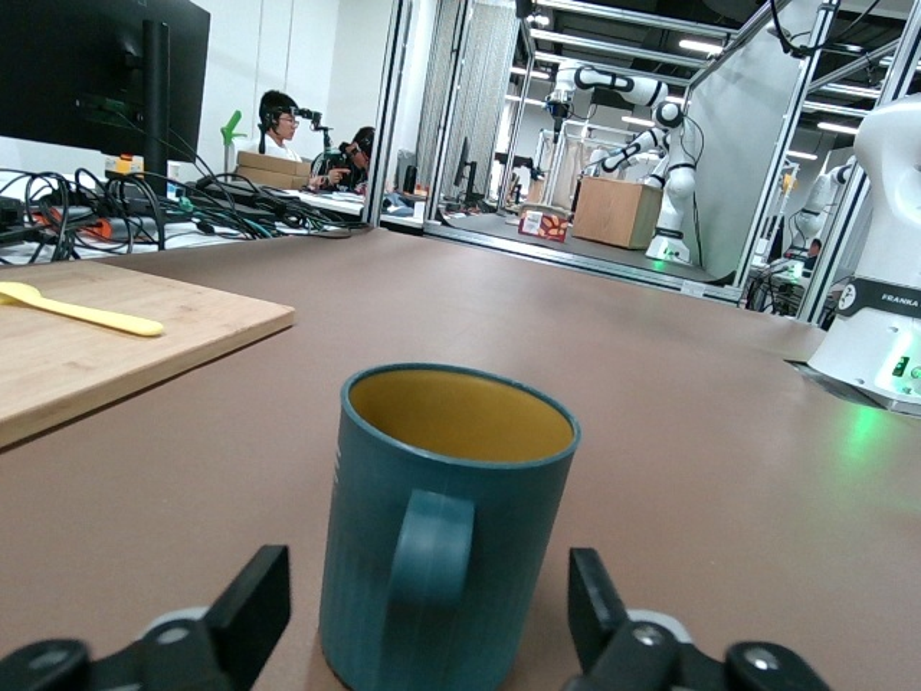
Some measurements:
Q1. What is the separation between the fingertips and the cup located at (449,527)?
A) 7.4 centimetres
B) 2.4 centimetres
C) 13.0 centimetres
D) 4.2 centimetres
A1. B

